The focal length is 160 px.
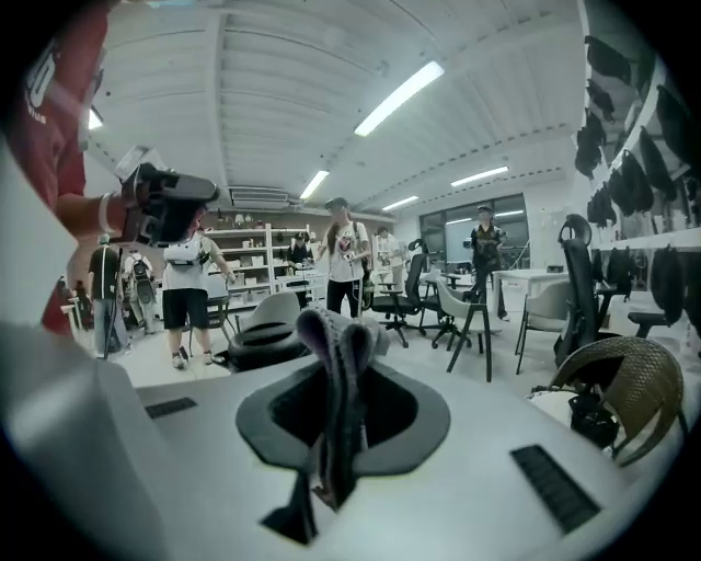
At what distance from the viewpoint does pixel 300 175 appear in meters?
3.17

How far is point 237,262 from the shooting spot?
10.577 feet

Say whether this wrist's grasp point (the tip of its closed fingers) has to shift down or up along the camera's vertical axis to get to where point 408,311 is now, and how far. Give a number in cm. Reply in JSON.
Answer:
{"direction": "down", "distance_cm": 36.7}

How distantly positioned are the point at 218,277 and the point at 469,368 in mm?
2847

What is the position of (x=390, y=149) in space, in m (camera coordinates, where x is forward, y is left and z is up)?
(2.455, -0.718, 2.200)

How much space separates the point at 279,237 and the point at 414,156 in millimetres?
3431

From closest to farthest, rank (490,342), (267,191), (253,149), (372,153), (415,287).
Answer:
(490,342) < (415,287) < (253,149) < (372,153) < (267,191)

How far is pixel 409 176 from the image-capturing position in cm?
344.1

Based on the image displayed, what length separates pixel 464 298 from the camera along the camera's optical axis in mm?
1366

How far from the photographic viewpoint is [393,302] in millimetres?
1704

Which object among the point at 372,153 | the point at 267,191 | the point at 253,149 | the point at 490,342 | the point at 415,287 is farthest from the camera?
the point at 267,191

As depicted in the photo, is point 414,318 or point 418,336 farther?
point 414,318

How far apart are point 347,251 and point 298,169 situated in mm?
2596

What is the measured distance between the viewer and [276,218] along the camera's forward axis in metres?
4.23

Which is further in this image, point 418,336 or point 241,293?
point 241,293

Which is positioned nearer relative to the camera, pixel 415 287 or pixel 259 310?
pixel 259 310

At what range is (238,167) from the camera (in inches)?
95.24

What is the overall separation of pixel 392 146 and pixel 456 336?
3067 millimetres

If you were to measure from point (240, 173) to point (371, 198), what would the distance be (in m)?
3.52

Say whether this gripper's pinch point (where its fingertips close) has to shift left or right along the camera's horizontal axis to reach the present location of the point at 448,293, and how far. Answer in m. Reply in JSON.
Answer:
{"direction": "right", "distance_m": 0.754}

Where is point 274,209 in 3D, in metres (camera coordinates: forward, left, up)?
(4.186, 2.094, 1.799)

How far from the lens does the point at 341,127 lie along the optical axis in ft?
6.24

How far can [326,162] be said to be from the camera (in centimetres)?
279.2

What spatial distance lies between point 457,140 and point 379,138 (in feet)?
4.40

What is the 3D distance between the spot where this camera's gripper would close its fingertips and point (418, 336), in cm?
208.0

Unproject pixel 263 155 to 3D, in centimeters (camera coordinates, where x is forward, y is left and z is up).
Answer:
(227.2, 147.8, 204.9)

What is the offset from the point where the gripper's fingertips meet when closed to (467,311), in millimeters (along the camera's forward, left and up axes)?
(893, -831, -209)
